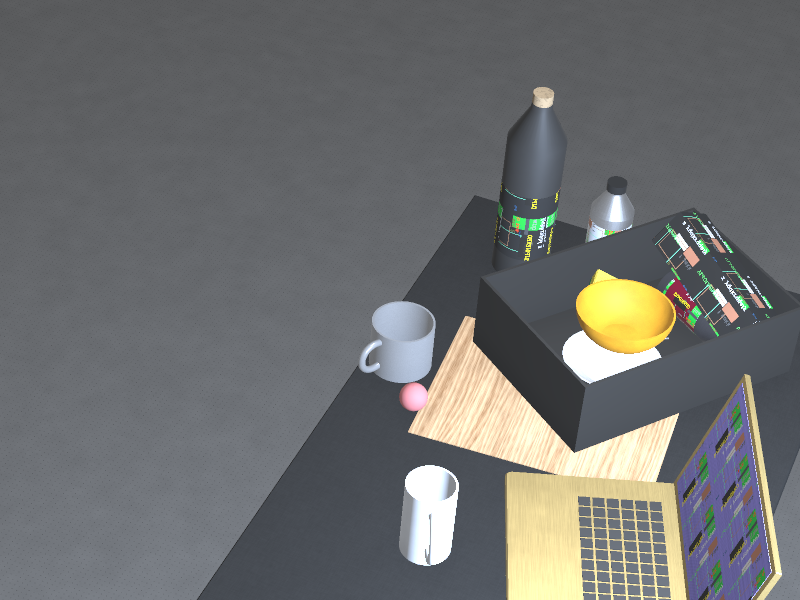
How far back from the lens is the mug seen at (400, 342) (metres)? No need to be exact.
2.7 m
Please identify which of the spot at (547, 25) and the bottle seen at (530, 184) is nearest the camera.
the bottle seen at (530, 184)
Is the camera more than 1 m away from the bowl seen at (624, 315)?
yep
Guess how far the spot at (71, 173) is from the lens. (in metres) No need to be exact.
4.6 m
